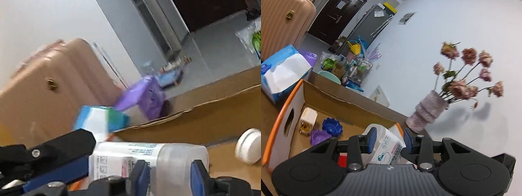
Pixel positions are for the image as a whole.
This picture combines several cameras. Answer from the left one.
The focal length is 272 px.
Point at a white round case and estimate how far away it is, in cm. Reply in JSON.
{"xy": [250, 145], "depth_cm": 29.3}
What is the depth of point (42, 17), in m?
2.837
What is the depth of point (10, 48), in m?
3.208
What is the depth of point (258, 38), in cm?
236.2
